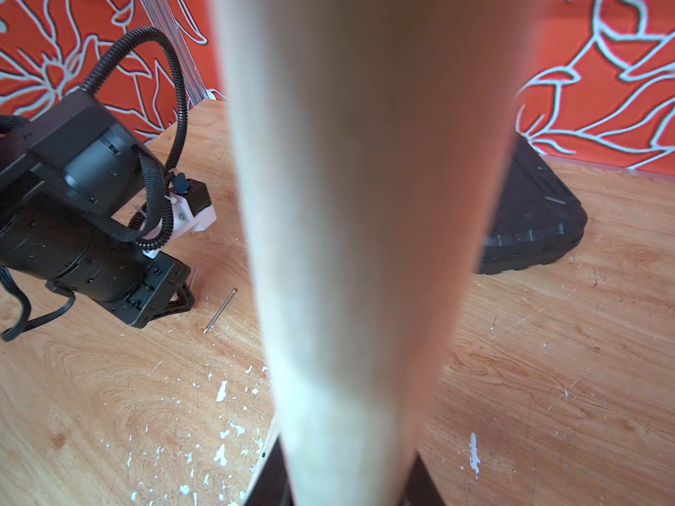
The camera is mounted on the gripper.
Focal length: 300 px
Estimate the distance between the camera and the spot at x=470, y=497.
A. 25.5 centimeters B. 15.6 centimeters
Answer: A.
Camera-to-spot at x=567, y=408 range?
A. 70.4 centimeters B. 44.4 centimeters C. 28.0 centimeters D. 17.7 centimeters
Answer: C.
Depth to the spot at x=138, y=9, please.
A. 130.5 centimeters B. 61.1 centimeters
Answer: B.
